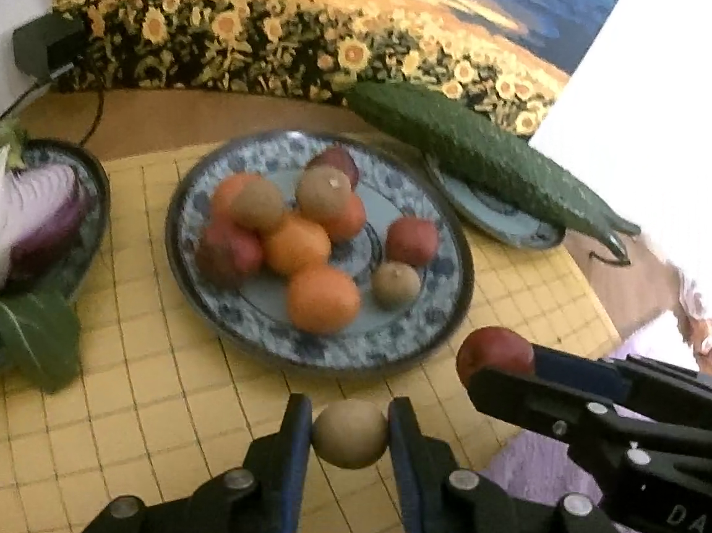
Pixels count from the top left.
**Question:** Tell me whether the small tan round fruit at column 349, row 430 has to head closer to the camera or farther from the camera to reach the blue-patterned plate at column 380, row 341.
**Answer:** farther

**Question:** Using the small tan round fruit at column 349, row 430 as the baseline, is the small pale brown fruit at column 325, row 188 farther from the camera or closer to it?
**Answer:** farther

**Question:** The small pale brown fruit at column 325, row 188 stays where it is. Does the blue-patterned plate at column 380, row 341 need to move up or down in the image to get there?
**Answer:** up

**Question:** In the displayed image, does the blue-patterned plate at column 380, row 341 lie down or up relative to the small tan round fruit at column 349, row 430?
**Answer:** up

